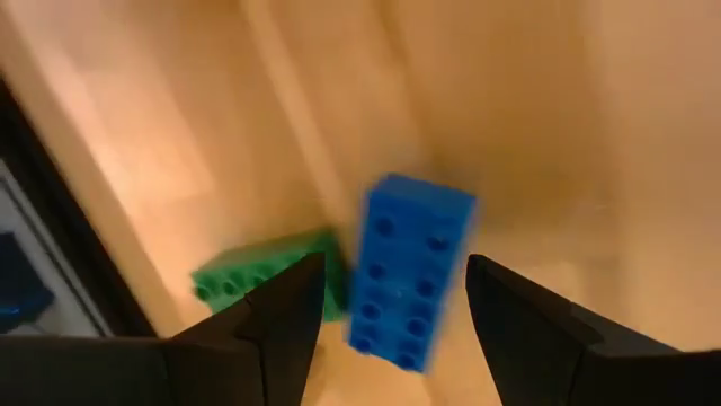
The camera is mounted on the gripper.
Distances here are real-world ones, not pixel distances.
Prompt: How far does the point at [462, 355] sit from the point at [700, 73]?
Response: Looks like 11.8 cm.

Prompt: How far does the point at [563, 187] sit from the point at [430, 331]?
Response: Looks like 6.0 cm.

Prompt: How far does the point at [197, 118] sit from the point at [435, 128]?
Response: Looks like 9.1 cm.

Prompt: By how much does the camera's distance to the point at [82, 111] exceed its distance to the point at [197, 118]?
Response: The point at [82, 111] sits 2.2 cm further back.

Prompt: Depth of the point at [700, 73] from the viewer?
Response: Looks like 8.8 cm.

Prompt: What's the depth to the point at [563, 187]?
Response: The camera is 11.1 cm from the point at [563, 187].

Prompt: Say the depth of the point at [435, 128].
Response: Roughly 11.6 cm from the viewpoint.

Prompt: What is the depth value of the point at [462, 355]?
Response: Around 14.7 cm.

